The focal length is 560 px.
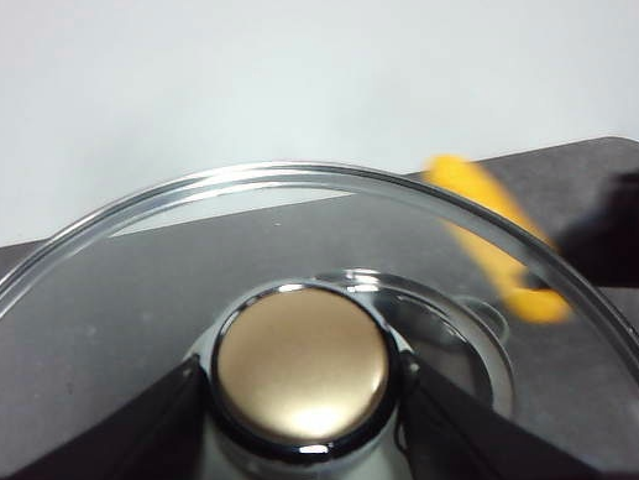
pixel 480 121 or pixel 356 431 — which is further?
pixel 480 121

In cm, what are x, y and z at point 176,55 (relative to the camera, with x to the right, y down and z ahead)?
(-17.3, -22.3, 68.2)

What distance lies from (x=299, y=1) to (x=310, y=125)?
175 millimetres

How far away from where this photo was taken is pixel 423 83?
849 mm

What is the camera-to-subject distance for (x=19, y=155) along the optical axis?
2.247 ft

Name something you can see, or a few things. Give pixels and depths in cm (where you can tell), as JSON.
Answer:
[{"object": "glass lid", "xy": [83, 318]}, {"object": "corn", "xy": [502, 250], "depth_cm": 22.2}]

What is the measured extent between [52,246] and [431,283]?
0.617 meters

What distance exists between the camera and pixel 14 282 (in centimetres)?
19.2

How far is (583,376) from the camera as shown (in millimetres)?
646

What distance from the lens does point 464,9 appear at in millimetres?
794

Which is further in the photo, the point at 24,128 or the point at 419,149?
the point at 419,149

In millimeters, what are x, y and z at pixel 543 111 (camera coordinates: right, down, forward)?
(381, -218, 984)

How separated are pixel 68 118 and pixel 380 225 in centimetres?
45.7

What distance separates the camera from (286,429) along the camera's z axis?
10.7 cm

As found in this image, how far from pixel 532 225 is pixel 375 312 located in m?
0.829

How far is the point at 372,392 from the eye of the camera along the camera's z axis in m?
0.112

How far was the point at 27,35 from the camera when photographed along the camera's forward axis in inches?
23.76

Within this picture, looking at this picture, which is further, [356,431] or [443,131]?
[443,131]
